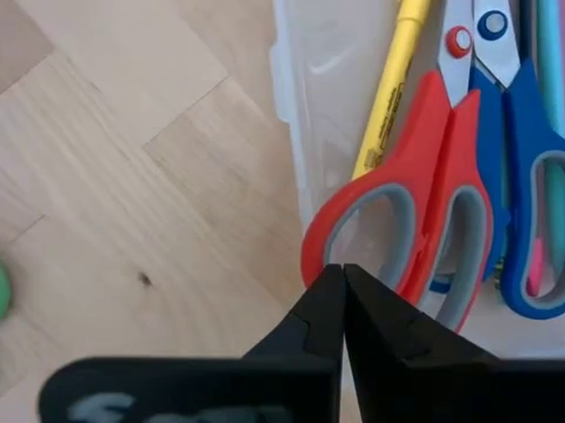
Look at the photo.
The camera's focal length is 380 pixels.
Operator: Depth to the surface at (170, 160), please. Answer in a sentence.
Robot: Seen from the camera, the surface at (170, 160) lies at a depth of 0.16 m.
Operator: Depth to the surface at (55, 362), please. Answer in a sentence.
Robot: Seen from the camera, the surface at (55, 362) lies at a depth of 0.16 m.
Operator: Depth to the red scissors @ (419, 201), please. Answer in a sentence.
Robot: Seen from the camera, the red scissors @ (419, 201) lies at a depth of 0.13 m.
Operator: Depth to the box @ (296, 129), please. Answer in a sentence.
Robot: Seen from the camera, the box @ (296, 129) lies at a depth of 0.16 m.
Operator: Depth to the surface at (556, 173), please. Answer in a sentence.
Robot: Seen from the camera, the surface at (556, 173) lies at a depth of 0.15 m.
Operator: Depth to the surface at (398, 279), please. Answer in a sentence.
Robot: Seen from the camera, the surface at (398, 279) lies at a depth of 0.12 m.
